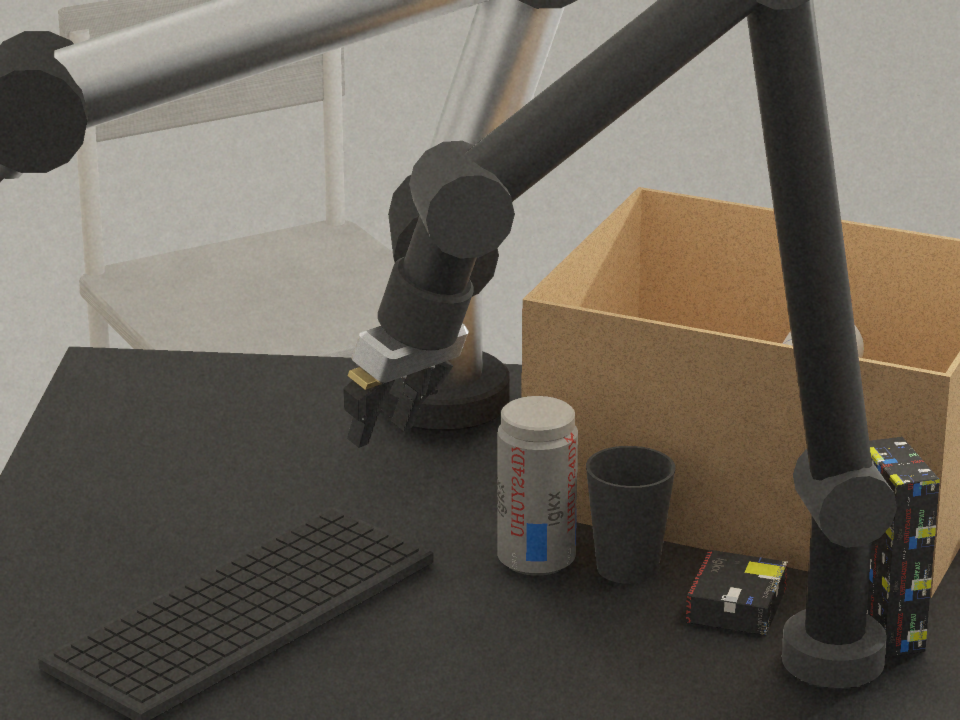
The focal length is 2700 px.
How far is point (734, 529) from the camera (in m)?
2.48
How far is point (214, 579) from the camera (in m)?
2.41
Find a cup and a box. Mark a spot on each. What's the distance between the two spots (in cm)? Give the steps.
Cup: at (629, 510), depth ≈ 239.8 cm
Box: at (904, 548), depth ≈ 228.3 cm
Offset in the image plane ≈ 22.8 cm
Depth offset = 239.8 - 228.3 = 11.5 cm
Straight-line distance = √(offset in the image plane² + depth offset²) = √(22.8² + 11.5²) = 25.5 cm
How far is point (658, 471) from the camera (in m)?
2.45
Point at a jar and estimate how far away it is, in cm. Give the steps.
Location: (537, 485)
Opposite edges: (536, 575), (538, 396)
Span in the image = √((538 - 536)² + (575 - 396)²) = 179 px
Physical span ≈ 16.3 cm
Depth = focal length · physical span / span in the image = 2700 · 16.3 / 179 = 245.9 cm
